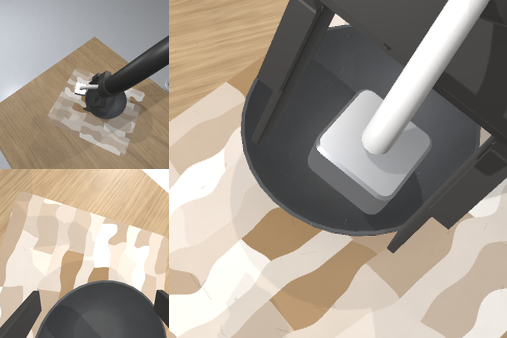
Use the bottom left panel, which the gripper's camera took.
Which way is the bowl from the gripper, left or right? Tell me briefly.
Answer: Relative to my fingers, the bowl is on my right.
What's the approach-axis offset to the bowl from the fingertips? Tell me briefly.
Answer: The along-axis distance from the fingertips to the bowl works out to 3.2 inches.
